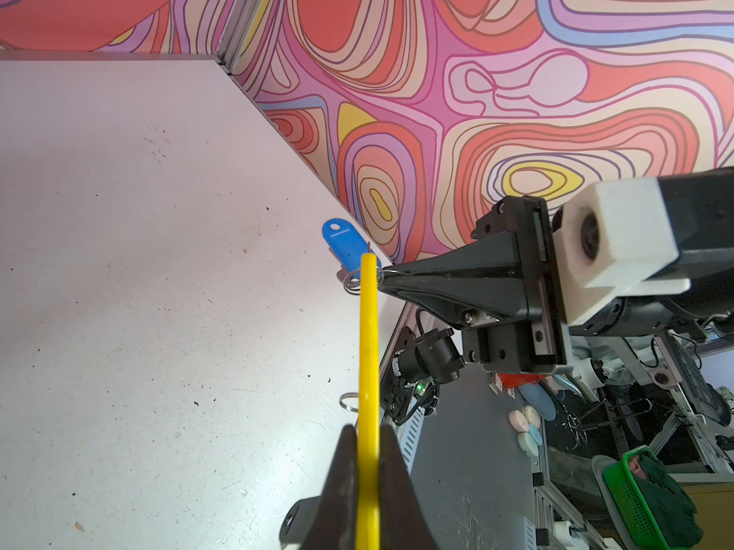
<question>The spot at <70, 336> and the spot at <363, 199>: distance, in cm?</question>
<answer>About 64.4 centimeters apart.</answer>
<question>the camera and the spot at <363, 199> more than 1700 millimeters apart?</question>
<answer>no</answer>
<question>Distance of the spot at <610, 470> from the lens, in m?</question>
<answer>1.082 meters.</answer>
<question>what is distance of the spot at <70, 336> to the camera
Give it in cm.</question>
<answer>Estimated at 33.1 centimeters.</answer>
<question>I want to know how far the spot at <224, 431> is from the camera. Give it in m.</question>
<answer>0.387 meters or so.</answer>
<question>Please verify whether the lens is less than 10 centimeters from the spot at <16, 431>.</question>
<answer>no</answer>
